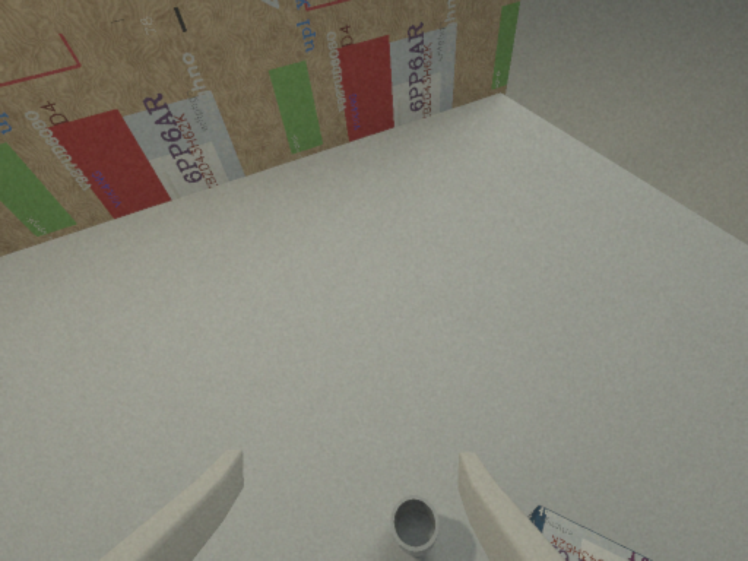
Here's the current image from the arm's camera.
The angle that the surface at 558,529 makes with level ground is 0°.
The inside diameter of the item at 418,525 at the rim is 2.9 cm.
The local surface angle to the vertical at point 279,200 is 90°.
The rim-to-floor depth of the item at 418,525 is 3.6 cm.
